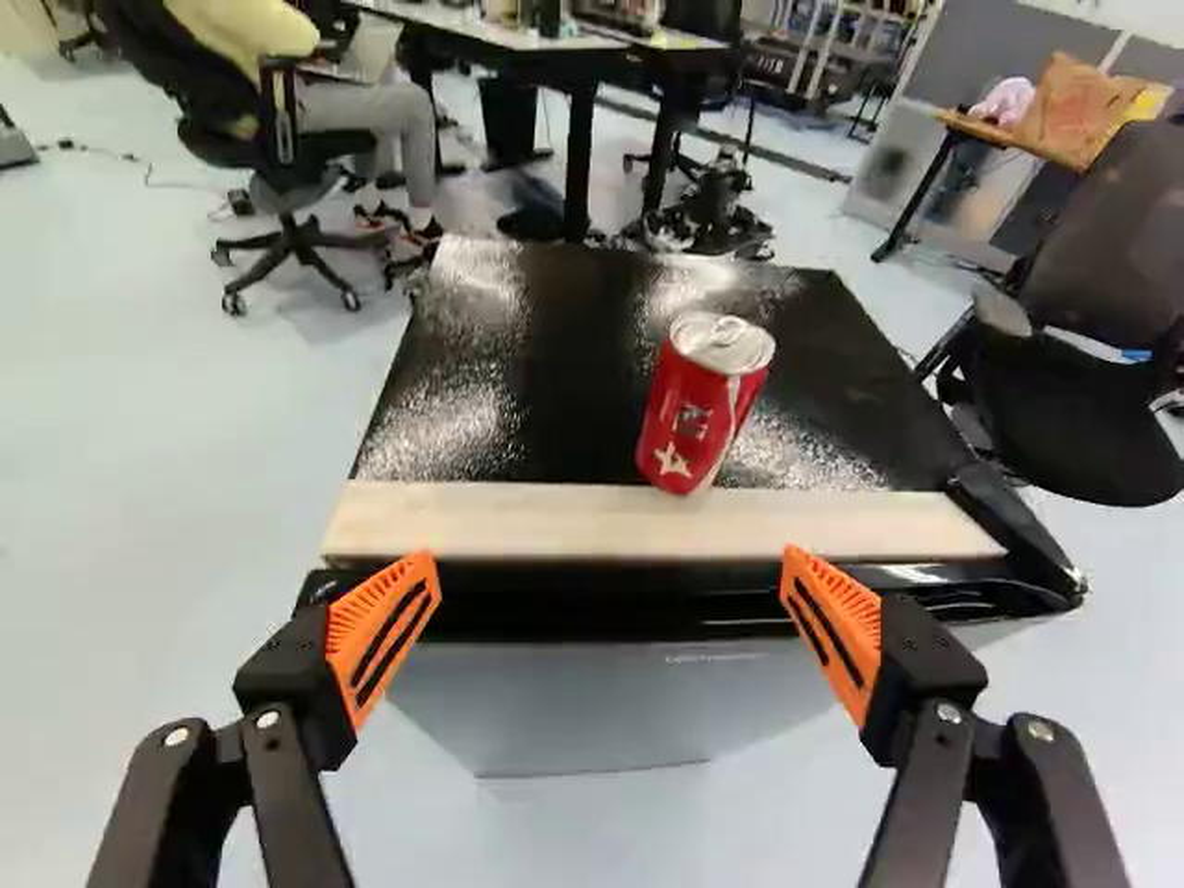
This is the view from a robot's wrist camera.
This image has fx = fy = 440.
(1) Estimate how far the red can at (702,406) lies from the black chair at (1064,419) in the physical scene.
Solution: 126.9 centimeters
